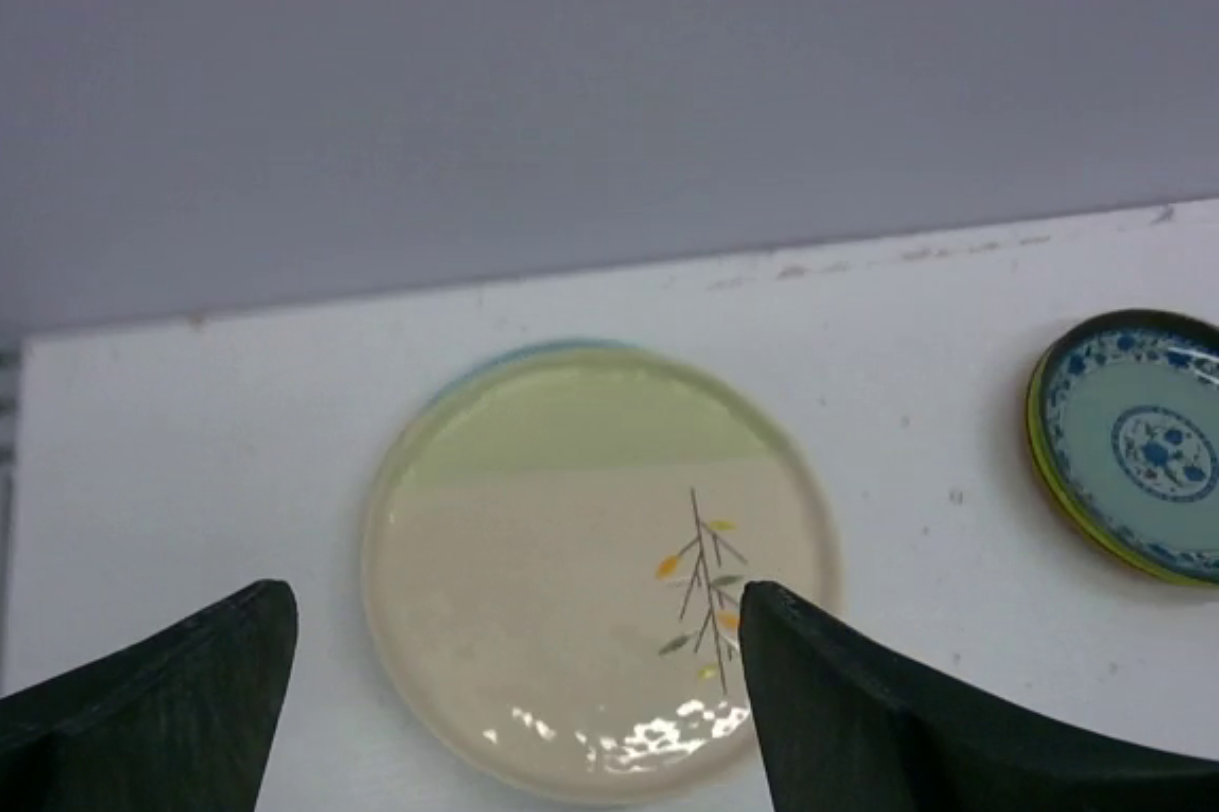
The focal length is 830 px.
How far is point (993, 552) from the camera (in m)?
0.411
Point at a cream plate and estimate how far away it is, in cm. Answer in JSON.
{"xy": [594, 567], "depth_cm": 41.3}
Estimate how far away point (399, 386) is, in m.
0.458
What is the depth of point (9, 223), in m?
0.367
